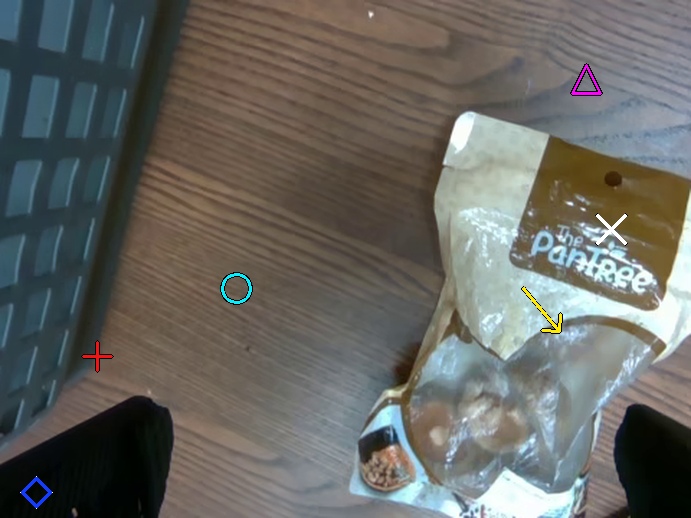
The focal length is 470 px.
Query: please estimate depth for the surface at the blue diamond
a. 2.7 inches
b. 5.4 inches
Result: a
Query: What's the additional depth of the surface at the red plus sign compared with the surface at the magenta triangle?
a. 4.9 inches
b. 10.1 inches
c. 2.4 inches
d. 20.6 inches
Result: a
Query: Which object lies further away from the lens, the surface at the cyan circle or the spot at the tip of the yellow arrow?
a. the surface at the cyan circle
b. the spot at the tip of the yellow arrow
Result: a
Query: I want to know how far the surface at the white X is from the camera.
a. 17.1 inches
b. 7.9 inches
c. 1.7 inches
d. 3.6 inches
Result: b
